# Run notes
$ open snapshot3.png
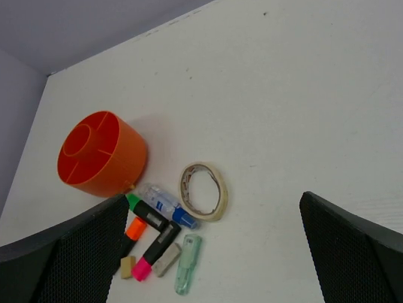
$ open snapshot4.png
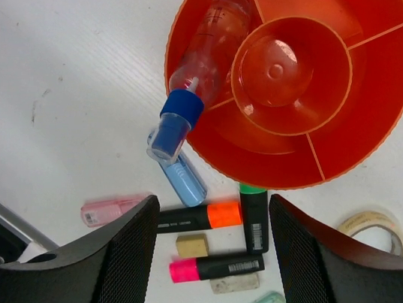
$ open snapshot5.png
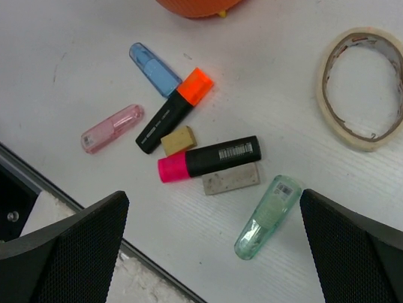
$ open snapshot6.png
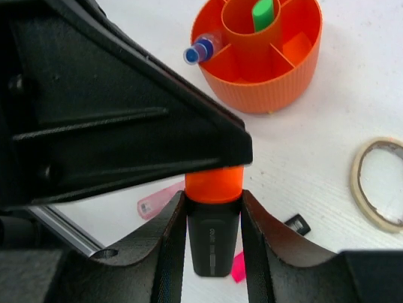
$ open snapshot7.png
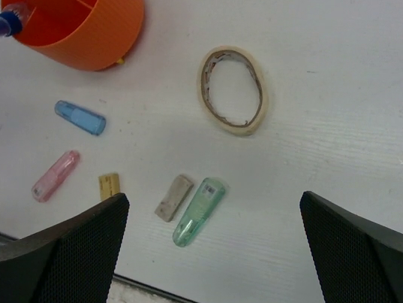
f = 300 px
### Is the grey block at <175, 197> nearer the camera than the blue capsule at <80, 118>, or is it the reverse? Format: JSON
{"result": "grey block"}

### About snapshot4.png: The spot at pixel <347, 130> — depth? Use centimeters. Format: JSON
{"result_cm": 20.5}

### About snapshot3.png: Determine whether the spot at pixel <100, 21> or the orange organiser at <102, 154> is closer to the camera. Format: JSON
{"result": "orange organiser at <102, 154>"}

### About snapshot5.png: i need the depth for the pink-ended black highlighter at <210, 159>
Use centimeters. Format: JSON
{"result_cm": 28.6}

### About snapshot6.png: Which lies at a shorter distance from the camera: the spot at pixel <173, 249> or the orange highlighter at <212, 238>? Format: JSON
{"result": "spot at pixel <173, 249>"}

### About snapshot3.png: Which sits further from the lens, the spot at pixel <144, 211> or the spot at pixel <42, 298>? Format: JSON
{"result": "spot at pixel <144, 211>"}

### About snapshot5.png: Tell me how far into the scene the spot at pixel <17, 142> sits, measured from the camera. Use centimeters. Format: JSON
{"result_cm": 41.6}

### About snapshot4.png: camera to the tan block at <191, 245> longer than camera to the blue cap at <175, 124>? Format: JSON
{"result": true}

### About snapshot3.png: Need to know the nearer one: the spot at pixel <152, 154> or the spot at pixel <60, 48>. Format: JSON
{"result": "spot at pixel <152, 154>"}

